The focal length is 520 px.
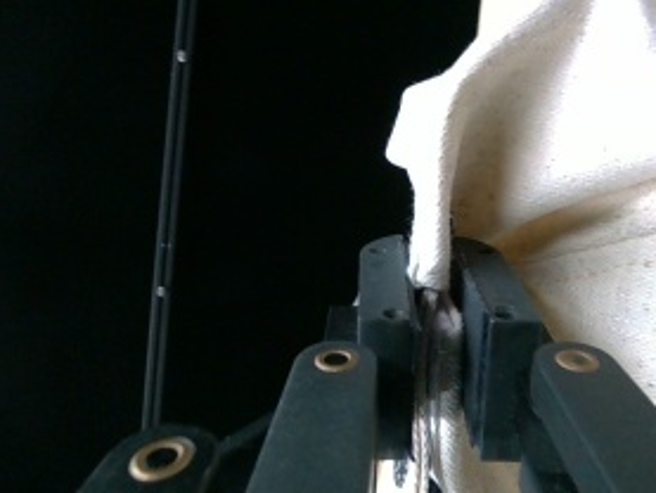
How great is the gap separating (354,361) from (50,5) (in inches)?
52.19

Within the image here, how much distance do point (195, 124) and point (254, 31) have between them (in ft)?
0.87

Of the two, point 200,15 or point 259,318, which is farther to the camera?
point 259,318

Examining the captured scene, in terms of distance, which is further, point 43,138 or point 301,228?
point 301,228

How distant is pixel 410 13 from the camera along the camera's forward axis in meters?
1.35

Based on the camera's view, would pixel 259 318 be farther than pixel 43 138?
Yes

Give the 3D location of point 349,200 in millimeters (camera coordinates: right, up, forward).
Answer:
(61, 123, 1375)

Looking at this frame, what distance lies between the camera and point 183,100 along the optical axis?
4.044ft

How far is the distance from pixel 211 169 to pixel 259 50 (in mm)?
310

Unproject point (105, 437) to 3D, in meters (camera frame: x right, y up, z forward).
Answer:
(-0.533, -0.462, 1.302)

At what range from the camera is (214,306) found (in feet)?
4.33

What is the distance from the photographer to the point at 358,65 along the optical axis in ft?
4.37

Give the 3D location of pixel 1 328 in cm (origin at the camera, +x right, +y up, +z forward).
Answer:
(-71.6, -18.1, 121.0)

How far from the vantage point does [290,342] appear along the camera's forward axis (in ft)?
4.56

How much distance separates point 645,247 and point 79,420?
1.40 m

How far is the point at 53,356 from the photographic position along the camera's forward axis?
4.088ft

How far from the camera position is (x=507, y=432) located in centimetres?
8.0

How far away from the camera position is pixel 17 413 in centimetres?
124.7

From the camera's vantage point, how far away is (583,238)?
0.14 meters

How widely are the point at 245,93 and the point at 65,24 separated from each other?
0.39 meters

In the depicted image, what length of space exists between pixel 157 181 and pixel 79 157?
0.17 m
